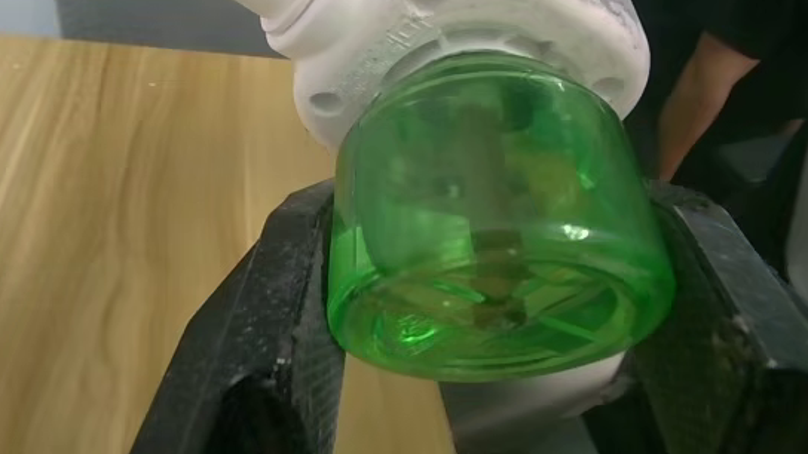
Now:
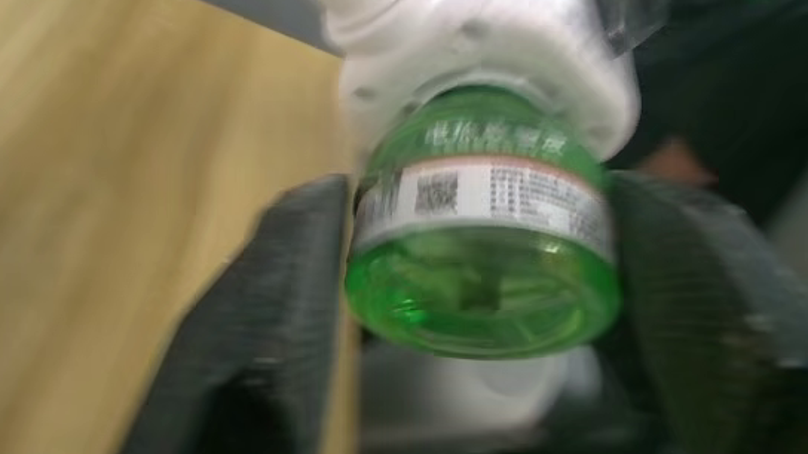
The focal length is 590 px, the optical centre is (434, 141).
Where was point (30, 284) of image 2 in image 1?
[93, 387]
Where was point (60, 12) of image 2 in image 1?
[45, 106]
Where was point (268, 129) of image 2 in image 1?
[281, 161]
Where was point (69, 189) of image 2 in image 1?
[104, 281]
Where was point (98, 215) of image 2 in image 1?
[140, 299]
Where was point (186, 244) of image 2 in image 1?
hidden
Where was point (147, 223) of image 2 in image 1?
[190, 292]
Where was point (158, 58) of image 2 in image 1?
[153, 122]
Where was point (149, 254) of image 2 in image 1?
hidden
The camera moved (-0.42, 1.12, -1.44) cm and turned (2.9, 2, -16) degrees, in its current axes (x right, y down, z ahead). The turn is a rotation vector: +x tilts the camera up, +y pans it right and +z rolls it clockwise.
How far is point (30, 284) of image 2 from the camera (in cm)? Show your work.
Match in image 1: (93, 387)
Lens distortion: small
Corrected for the turn = (93, 387) rotated by (-2.9, -2, 16) degrees = (-3, 317)
Parallax in x = -3 - 30 = -33 px
Pixels from centre = -3 - 434 = -437 px
Depth = (focal length × move right - pixels from centre × move ahead) / parallax = (590 × (-0.42) - (-437) × (-1.44)) / (-33) = (-247.8 - 629.28) / (-33) = -877.08 / (-33) = 26.6 cm
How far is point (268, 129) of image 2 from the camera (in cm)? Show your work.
Match in image 1: (281, 161)
Lens distortion: small
Corrected for the turn = (281, 161) rotated by (-2.9, -2, 16) degrees = (255, 145)
Parallax in y = 145 - 129 = 16 px
Pixels from centre = 145 - 141 = 4 px
Depth = (focal length × move down - pixels from centre × move ahead) / parallax = (590 × 1.12 - 4 × (-1.44)) / 16 = (660.8 - (-5.76)) / 16 = 666.56 / 16 = 41.7 cm
